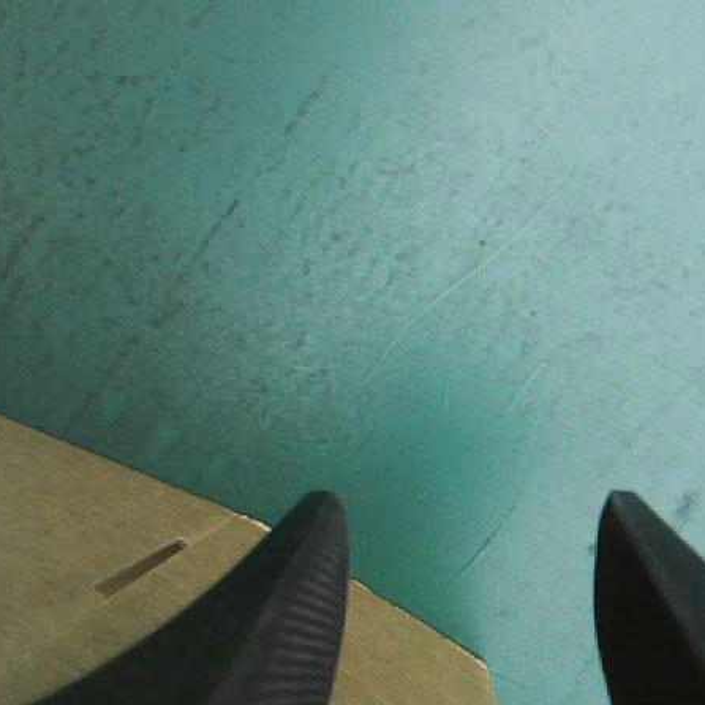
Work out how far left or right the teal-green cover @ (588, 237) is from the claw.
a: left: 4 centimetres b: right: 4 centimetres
b: right: 4 centimetres

